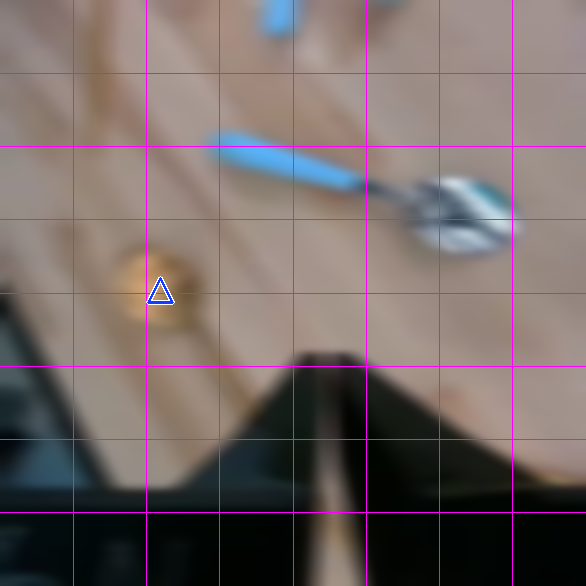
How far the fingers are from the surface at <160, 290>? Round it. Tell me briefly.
Approximately 8 in.
